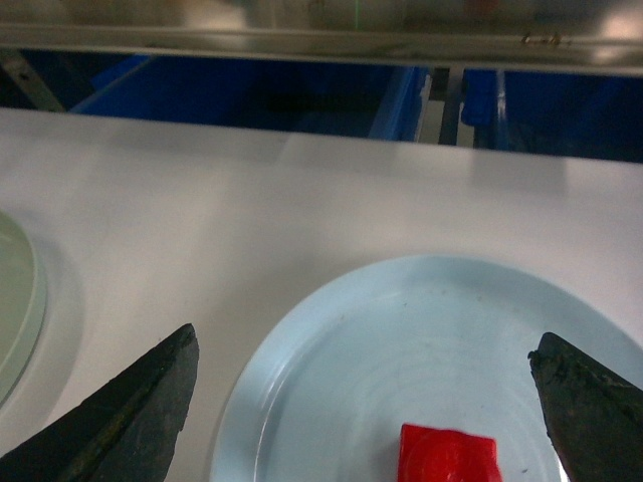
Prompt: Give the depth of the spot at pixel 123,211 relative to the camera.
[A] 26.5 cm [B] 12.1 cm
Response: A

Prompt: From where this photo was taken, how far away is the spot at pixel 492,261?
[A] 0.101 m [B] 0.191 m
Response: B

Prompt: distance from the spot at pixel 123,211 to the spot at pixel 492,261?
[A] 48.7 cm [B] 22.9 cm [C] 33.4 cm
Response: B

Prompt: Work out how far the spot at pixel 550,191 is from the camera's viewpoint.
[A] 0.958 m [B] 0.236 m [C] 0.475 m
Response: B

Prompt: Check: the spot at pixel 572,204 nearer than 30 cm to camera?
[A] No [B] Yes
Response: B

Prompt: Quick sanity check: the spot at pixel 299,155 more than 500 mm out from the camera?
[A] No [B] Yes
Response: A

